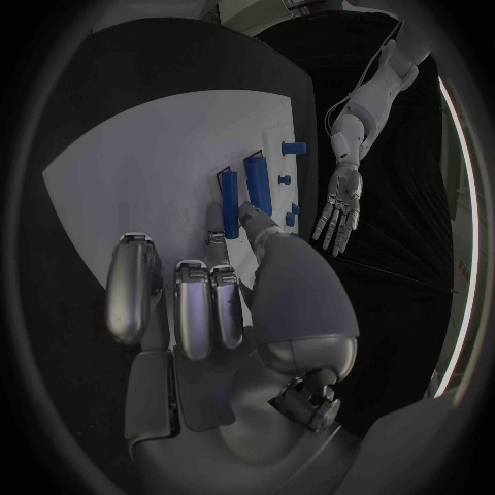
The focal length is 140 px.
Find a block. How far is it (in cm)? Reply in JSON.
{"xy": [255, 178], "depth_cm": 14.3}
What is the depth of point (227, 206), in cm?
13.0
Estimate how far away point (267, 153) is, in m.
0.19
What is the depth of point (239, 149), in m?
0.15
